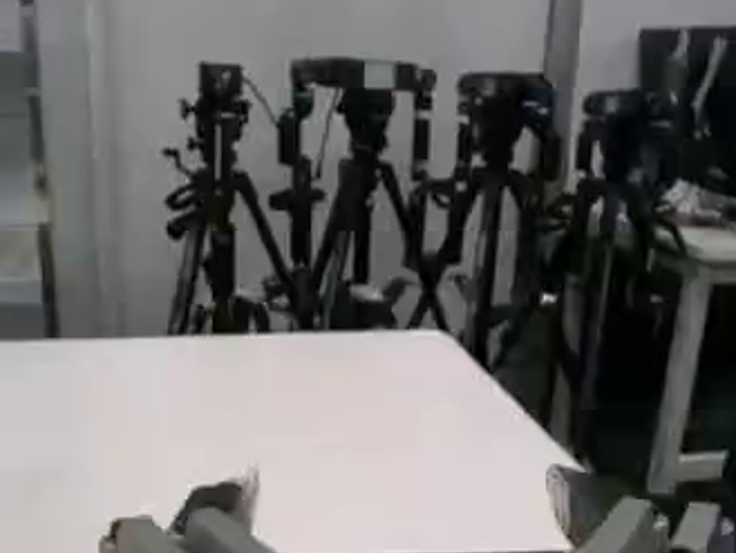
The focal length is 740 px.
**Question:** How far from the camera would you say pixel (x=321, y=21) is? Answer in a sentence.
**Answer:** Looking through the camera, pixel (x=321, y=21) is about 173 cm away.

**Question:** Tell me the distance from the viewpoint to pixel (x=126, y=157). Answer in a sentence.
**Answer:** The range from the camera to pixel (x=126, y=157) is 167 cm.

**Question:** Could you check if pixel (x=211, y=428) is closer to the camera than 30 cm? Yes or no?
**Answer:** No.

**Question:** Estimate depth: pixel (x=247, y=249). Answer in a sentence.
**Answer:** The camera's distance to pixel (x=247, y=249) comes out to 165 cm.

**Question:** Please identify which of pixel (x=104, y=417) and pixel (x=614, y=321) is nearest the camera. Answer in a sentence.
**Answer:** Depth-wise, of pixel (x=104, y=417) and pixel (x=614, y=321), the nearer is pixel (x=104, y=417).

